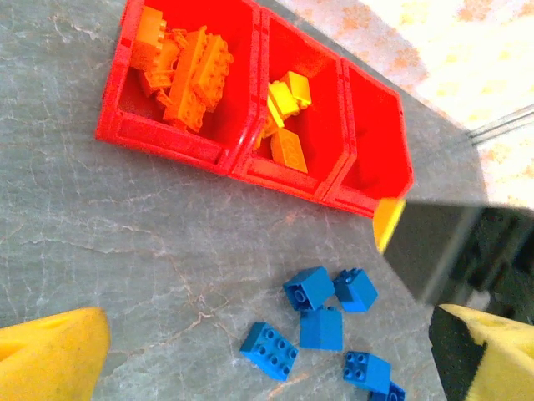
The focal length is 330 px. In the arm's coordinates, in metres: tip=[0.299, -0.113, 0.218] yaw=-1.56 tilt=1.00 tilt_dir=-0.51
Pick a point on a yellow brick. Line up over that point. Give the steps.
Yellow brick: at (297, 83)
Going straight down, the gripper lands at: (107, 326)
Gap right in the image: about 0.171 m
Gap up in the image: about 0.286 m
Image right, in the arm's axes = (cos(yaw), sin(yaw)) = (cos(-1.56), sin(-1.56)) = (0.011, -1.000)
Image up, in the arm's axes = (-sin(yaw), cos(yaw)) = (1.000, 0.011)
Move = gap right * image right + gap up * image up = 0.171 * (0.011, -1.000) + 0.286 * (1.000, 0.011) = (0.288, -0.168) m
New position = tip + move = (0.299, -0.113) + (0.288, -0.168) = (0.587, -0.281) m
Distance to move = sqrt(0.288^2 + (-0.168)^2) = 0.333 m
Lined up to begin with (within 0.02 m)? 0.333 >= 0.02, so no
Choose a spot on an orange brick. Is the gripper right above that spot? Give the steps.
Orange brick: at (286, 148)
Going straight down, the gripper lands at: (107, 326)
Gap right in the image: about 0.158 m
Gap up in the image: about 0.193 m
Image right, in the arm's axes = (cos(yaw), sin(yaw)) = (cos(-1.56), sin(-1.56)) = (0.011, -1.000)
Image up, in the arm's axes = (-sin(yaw), cos(yaw)) = (1.000, 0.011)
Move = gap right * image right + gap up * image up = 0.158 * (0.011, -1.000) + 0.193 * (1.000, 0.011) = (0.195, -0.156) m
New position = tip + move = (0.299, -0.113) + (0.195, -0.156) = (0.494, -0.269) m
Distance to move = sqrt(0.195^2 + (-0.156)^2) = 0.250 m
Lined up (within 0.02 m)? 0.250 >= 0.02, so no
